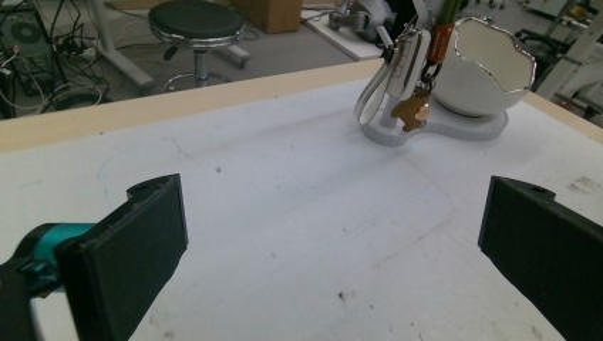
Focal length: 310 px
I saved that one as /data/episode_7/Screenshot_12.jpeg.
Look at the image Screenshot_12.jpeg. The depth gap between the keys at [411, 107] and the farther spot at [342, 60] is 1702 mm.
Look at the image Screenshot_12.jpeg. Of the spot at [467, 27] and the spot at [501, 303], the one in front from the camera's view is the spot at [501, 303].
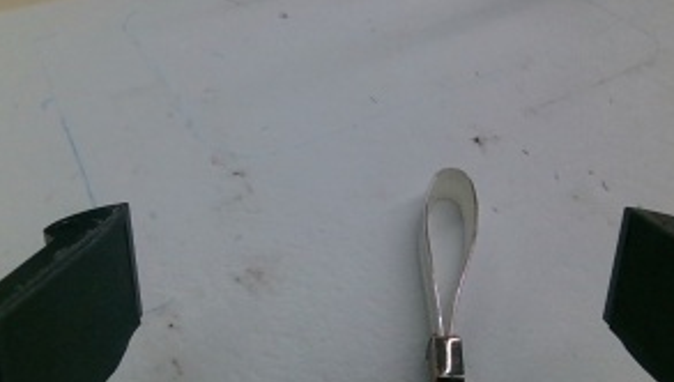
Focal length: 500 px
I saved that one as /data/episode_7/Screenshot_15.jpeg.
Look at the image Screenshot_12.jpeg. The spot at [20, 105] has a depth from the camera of 1239 mm.
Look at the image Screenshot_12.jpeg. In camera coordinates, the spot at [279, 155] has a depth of 318 mm.
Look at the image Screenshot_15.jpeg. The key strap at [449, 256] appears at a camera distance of 194 mm.
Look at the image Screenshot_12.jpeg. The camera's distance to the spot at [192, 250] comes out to 227 mm.
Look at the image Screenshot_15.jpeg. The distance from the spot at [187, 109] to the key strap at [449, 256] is 150 mm.
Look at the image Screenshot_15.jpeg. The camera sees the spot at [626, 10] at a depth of 341 mm.
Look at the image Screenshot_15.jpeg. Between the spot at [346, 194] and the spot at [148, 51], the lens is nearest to the spot at [346, 194].
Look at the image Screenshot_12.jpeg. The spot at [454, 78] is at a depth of 372 mm.
